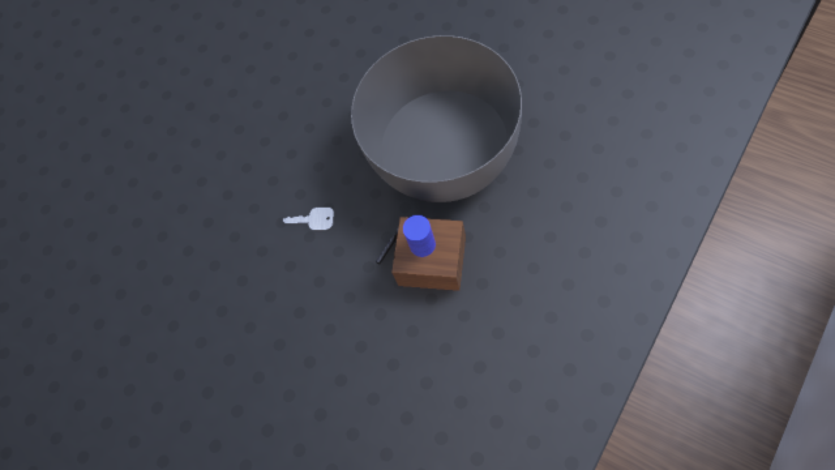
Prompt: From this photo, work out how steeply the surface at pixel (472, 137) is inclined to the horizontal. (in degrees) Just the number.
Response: 0

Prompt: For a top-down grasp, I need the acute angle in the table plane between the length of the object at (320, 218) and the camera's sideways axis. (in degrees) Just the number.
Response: 2

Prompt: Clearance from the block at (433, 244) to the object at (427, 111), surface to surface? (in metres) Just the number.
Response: 0.024

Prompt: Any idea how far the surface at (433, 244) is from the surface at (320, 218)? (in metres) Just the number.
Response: 0.153

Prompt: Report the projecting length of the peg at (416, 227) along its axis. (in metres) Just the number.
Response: 0.043

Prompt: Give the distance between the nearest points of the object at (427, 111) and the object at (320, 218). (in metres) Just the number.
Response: 0.068

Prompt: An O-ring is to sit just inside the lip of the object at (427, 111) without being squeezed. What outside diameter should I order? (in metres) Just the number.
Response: 0.176

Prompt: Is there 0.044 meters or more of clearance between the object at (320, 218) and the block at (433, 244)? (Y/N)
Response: Y.

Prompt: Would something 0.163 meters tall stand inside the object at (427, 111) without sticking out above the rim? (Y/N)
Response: N.

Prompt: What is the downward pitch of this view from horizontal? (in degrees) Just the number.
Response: 65

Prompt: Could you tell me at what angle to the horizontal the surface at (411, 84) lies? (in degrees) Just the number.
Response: 71

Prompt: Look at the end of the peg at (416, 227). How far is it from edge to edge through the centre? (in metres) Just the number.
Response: 0.026

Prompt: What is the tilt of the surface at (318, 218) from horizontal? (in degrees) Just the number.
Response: 0

